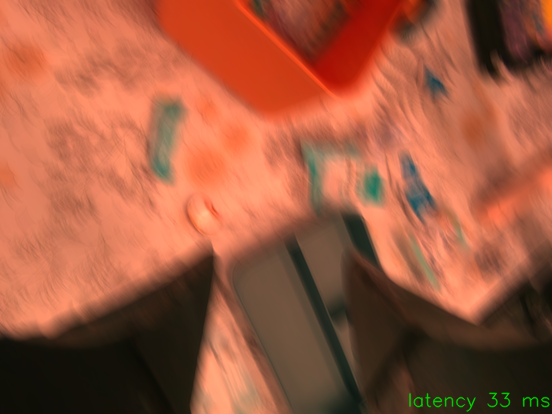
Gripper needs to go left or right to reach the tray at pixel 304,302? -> right
